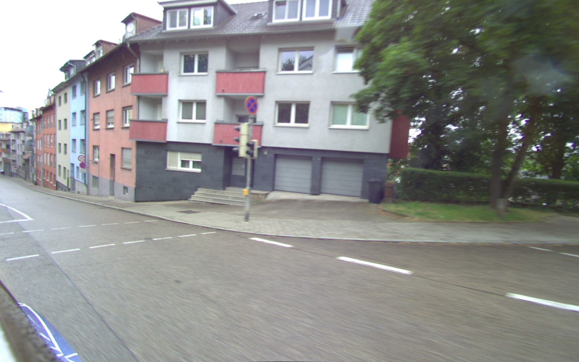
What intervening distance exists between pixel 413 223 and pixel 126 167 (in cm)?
1887

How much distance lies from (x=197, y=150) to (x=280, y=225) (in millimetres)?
9810

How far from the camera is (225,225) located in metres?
10.00

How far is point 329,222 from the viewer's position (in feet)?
32.3

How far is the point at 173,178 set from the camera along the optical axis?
59.7 feet

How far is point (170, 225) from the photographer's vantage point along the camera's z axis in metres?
10.5

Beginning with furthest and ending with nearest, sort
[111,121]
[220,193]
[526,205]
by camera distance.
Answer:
[111,121] → [220,193] → [526,205]

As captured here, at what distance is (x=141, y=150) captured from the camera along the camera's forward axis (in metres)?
18.7

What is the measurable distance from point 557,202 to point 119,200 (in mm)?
24621

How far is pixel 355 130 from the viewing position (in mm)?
14651

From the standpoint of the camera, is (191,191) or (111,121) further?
(111,121)

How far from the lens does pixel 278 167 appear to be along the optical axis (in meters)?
16.5

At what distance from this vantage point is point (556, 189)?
39.3 feet

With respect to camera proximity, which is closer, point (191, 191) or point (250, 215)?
point (250, 215)

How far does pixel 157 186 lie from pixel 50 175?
37.9 m

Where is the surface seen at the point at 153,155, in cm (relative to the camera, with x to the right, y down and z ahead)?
(-809, -148, 1851)

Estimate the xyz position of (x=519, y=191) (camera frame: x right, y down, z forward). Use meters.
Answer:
(9.71, 0.45, 12.44)

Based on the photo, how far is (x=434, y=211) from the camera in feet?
37.8

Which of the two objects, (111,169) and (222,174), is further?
(111,169)

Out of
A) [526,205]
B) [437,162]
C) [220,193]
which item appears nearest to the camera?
[526,205]

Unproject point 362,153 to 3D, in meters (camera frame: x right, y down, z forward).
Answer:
(3.79, -1.27, 14.77)

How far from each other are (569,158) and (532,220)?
15.6 metres

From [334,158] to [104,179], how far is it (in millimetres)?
19362
